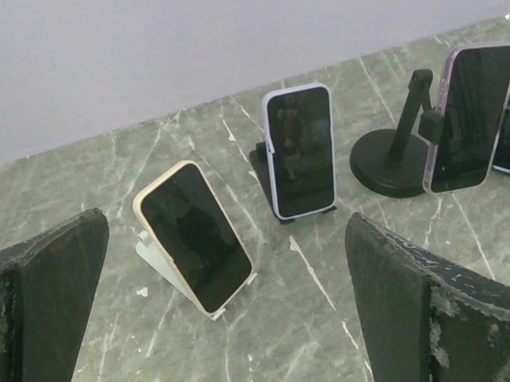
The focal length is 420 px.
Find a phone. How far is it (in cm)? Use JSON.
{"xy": [480, 65], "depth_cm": 37.5}
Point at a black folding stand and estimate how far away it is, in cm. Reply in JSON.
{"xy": [386, 160], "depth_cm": 54.5}
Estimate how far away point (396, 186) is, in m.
0.519
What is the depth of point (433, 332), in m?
0.081
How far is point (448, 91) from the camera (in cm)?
37.8
